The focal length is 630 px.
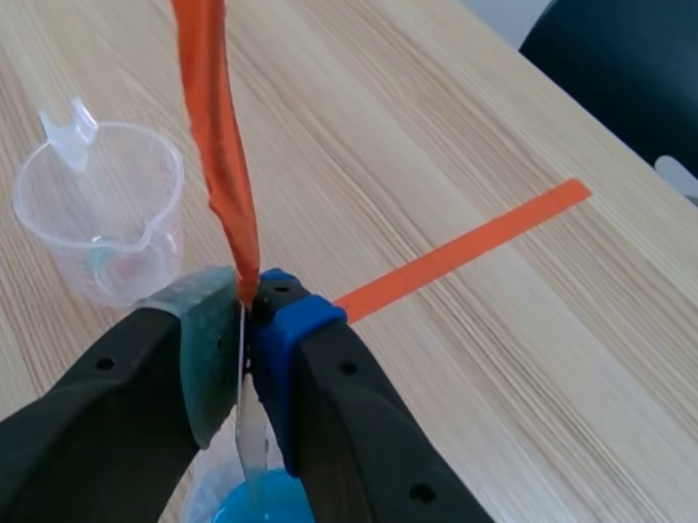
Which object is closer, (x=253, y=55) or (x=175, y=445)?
(x=175, y=445)

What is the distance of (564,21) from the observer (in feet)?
1.967

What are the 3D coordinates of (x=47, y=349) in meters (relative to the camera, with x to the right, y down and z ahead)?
(-0.189, 0.055, 0.377)

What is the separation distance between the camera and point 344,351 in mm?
94

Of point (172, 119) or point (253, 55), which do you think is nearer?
point (172, 119)

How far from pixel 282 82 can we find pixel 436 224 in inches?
7.22

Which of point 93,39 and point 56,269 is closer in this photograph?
point 56,269

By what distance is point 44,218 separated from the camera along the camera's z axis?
0.361 meters

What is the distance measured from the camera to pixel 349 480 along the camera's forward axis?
0.072 metres

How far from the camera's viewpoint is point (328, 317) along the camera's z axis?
102 millimetres

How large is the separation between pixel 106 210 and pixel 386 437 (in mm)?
407

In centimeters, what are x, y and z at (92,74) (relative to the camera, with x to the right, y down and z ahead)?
(-21.4, -15.6, 51.1)

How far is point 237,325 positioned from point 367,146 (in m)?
0.393

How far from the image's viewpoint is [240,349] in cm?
12.2

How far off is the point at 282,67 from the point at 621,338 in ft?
1.117

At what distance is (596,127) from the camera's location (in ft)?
1.753

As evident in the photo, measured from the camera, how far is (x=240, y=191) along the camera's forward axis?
0.099 meters
